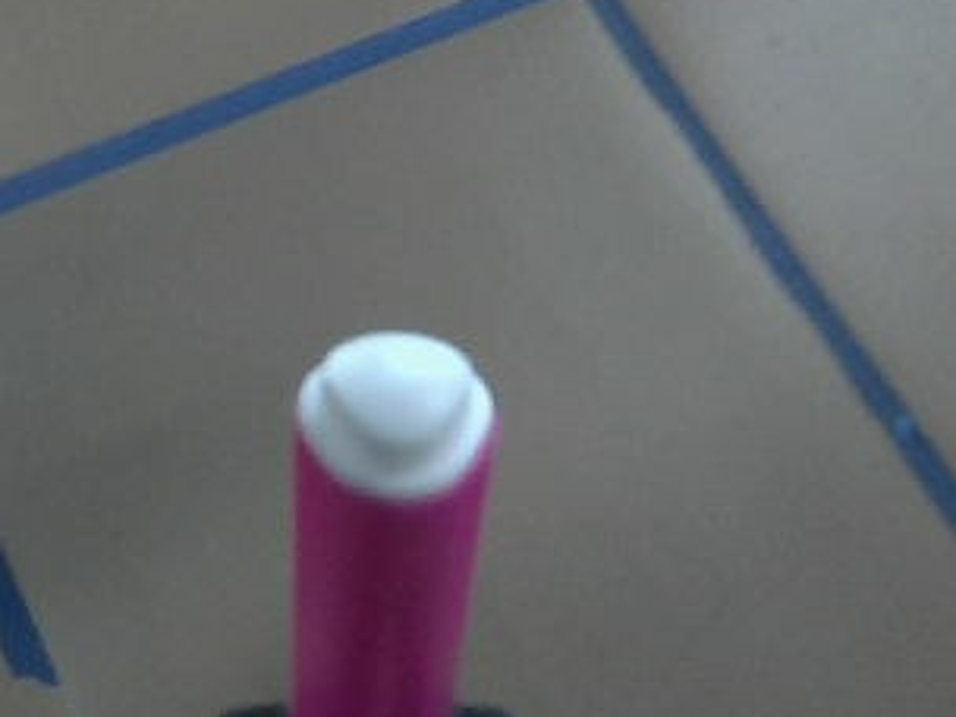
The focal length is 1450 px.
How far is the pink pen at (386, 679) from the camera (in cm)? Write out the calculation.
Physical span ≈ 1.5 cm
Edges: (290, 678), (457, 680)
Span in the image = √((457 - 290)² + (680 - 678)²) = 167 px
Depth = focal length · physical span / span in the image = 1450 · 1.5 / 167 = 13.0 cm
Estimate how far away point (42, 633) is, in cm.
36.3
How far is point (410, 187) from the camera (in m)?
0.421
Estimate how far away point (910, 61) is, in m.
0.451
